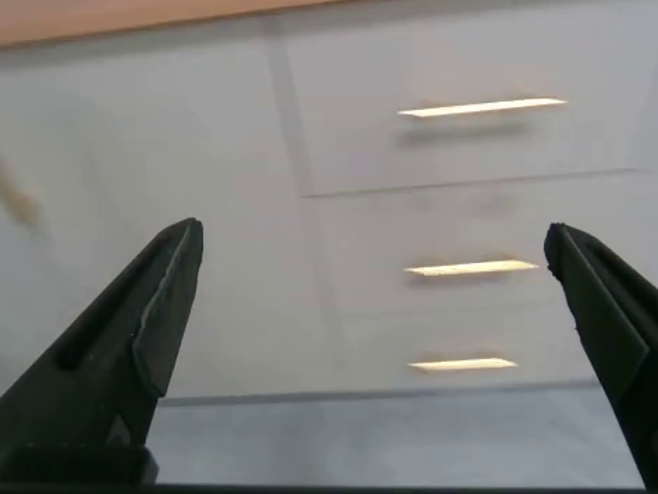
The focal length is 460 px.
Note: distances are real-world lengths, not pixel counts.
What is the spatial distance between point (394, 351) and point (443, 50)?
48.8cm

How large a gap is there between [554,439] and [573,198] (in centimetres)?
49.5

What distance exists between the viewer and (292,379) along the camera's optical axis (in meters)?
0.813

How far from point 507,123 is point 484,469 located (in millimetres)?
612

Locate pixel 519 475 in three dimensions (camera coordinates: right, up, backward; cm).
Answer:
(33.2, -39.7, -77.4)

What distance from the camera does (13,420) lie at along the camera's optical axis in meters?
0.069

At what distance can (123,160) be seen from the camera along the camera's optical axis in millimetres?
540

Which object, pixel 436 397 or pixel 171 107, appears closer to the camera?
pixel 171 107

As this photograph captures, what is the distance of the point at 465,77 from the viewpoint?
0.463 metres

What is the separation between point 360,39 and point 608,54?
25.1 centimetres

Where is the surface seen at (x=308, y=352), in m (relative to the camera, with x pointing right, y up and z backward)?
(-0.034, -0.177, -0.765)

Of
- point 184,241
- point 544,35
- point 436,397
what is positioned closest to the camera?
point 184,241

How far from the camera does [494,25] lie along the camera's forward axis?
42.9 cm

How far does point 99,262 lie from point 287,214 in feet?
0.930

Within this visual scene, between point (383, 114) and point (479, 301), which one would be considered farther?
point (479, 301)

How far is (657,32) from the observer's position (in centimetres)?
42.9

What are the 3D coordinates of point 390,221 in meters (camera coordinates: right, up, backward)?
(0.080, 0.033, -0.588)

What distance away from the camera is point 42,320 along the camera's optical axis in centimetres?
73.5

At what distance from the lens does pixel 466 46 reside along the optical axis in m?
0.443

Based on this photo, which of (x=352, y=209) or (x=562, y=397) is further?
(x=562, y=397)

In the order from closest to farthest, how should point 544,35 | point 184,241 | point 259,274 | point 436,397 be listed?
point 184,241, point 544,35, point 259,274, point 436,397

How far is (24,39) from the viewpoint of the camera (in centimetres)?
44.3

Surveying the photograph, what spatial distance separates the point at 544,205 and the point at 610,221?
0.099m
